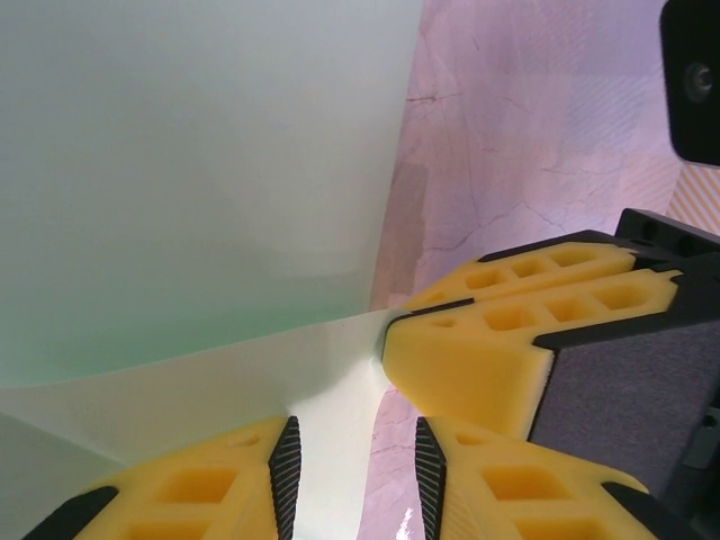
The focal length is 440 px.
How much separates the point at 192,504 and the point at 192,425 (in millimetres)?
35

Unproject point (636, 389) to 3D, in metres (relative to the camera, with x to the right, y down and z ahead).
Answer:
(0.055, 0.023, 0.086)

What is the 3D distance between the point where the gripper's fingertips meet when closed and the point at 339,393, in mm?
36

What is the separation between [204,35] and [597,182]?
0.250m

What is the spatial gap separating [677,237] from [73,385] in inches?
5.82

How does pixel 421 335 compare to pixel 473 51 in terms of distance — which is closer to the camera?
pixel 421 335

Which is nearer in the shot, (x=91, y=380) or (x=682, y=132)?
(x=91, y=380)

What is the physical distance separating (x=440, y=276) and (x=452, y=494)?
94 millimetres

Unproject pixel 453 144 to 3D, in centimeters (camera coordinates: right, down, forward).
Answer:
(3.0, -3.8, 13.2)

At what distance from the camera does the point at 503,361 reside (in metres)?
0.088

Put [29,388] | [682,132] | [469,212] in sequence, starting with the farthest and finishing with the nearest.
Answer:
[469,212]
[682,132]
[29,388]

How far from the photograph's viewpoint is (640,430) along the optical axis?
89 millimetres

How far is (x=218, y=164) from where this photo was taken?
0.079 m

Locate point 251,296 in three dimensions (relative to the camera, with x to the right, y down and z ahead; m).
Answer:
(-0.022, 0.005, 0.093)

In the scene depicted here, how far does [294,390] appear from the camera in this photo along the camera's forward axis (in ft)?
0.372

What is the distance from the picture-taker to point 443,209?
0.140 metres

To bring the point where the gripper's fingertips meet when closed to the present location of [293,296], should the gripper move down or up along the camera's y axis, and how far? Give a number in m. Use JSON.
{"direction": "up", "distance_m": 0.029}

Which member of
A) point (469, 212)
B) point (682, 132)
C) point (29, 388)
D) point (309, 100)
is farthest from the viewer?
point (469, 212)

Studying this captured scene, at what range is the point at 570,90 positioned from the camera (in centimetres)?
18.4

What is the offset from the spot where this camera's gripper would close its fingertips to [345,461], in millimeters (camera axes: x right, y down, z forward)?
(-3, 27, 51)

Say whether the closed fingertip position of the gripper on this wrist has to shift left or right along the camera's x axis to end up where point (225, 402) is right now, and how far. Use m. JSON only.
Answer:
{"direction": "left", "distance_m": 0.029}

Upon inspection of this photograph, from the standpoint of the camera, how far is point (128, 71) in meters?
0.064

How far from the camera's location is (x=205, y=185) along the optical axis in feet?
0.256

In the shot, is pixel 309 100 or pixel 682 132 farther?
pixel 682 132

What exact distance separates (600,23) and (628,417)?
0.173 m

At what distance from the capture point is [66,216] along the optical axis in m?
0.064

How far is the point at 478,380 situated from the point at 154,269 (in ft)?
0.220
